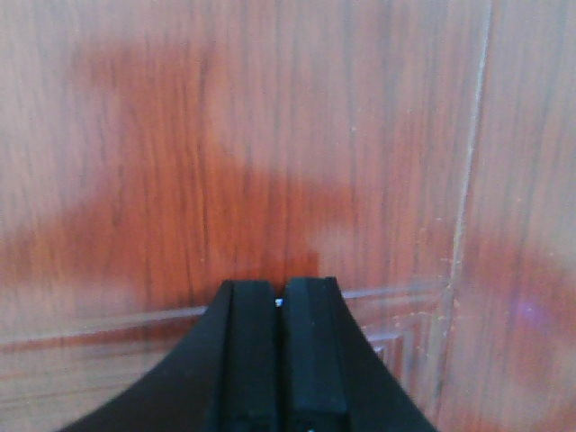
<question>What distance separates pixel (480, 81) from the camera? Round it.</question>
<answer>Roughly 11 cm.</answer>
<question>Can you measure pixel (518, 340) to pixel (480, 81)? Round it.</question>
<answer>Roughly 8 cm.</answer>
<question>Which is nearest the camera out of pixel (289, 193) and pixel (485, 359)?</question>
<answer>Pixel (289, 193).</answer>
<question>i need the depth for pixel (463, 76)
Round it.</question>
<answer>Roughly 11 cm.</answer>
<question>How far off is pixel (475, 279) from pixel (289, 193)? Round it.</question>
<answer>Roughly 6 cm.</answer>
